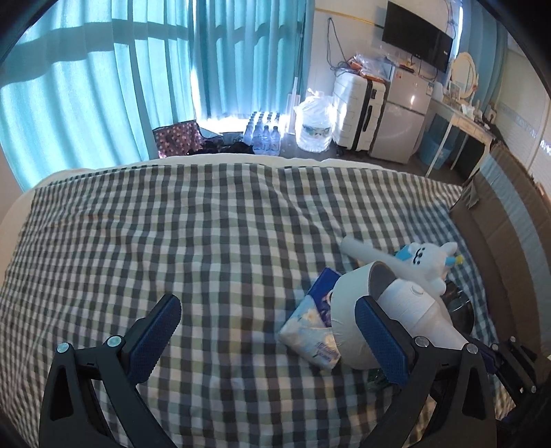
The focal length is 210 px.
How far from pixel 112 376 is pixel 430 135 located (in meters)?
2.349

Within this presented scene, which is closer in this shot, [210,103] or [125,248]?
[125,248]

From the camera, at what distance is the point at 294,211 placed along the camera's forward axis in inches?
8.84

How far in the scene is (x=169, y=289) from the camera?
17.5 cm

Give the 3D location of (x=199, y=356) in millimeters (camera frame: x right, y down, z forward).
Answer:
(-54, 96, 144)

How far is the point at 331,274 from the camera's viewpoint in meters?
0.172

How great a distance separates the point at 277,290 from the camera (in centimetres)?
17.8

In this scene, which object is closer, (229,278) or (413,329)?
(413,329)

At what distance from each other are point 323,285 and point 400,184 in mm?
207

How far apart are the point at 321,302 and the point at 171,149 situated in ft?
4.592

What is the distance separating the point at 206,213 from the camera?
0.723 ft

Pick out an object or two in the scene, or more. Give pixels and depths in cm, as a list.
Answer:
- bed (207, 241): 20.3 cm

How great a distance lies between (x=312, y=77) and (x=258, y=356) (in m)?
1.852

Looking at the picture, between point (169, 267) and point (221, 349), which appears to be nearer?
point (221, 349)

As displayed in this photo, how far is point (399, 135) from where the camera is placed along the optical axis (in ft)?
4.201

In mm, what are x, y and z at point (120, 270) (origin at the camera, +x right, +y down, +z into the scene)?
(-153, 35, 182)

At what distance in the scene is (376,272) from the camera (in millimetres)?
137

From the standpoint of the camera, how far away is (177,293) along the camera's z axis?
174mm
